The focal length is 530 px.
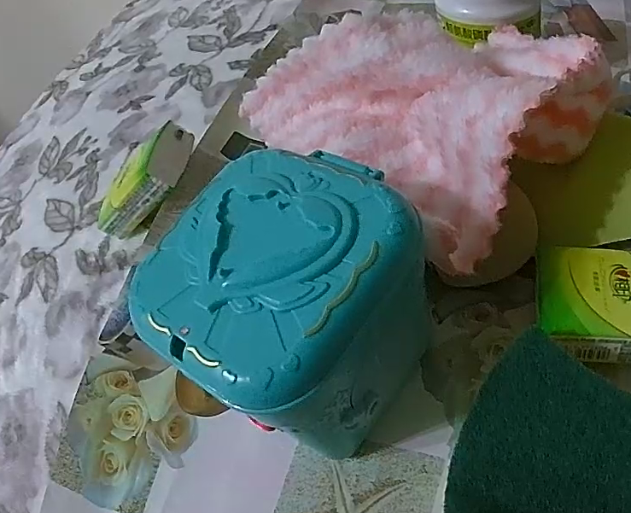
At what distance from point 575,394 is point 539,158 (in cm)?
10.2

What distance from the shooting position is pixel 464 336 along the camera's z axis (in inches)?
8.34

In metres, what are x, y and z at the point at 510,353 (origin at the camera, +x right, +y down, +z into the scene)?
(0.061, 0.029, 0.155)

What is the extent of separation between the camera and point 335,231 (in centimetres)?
14.7

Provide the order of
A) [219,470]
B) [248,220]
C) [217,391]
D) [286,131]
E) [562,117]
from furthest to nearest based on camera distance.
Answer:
[286,131]
[219,470]
[562,117]
[248,220]
[217,391]

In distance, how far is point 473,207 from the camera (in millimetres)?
179

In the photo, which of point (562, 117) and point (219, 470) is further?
point (219, 470)

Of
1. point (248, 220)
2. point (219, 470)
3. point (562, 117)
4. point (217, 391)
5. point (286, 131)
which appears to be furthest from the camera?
point (286, 131)

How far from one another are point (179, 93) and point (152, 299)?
28.4 cm

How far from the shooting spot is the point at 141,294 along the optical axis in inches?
6.34

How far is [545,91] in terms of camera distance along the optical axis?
0.509ft

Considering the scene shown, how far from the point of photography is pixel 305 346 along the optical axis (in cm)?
13.3

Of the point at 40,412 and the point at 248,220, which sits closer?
the point at 248,220

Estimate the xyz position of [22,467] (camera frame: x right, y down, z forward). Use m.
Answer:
(-0.168, 0.106, 0.243)

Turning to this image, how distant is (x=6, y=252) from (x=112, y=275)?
136 mm

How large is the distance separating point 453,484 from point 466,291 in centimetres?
9.6

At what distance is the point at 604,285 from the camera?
178 mm

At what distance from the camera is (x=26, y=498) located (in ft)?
0.758

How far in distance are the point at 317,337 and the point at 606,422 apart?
9.1 centimetres

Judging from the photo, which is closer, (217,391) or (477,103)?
(217,391)

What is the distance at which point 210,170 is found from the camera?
0.984 feet

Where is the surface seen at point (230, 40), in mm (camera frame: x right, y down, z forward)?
(-75, -190, 424)

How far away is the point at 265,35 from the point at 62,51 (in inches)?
25.48
